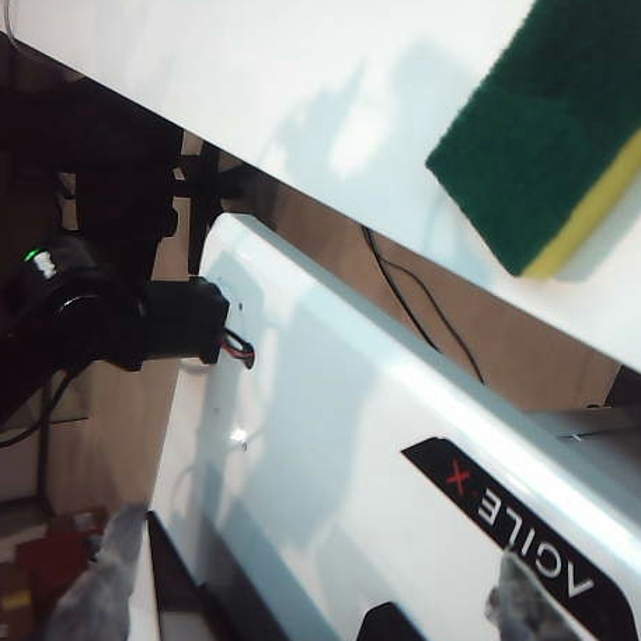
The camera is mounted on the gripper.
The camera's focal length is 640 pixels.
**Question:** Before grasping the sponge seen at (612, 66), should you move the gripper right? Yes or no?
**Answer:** yes

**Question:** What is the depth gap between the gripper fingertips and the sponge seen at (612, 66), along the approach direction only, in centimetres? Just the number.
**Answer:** 16.4

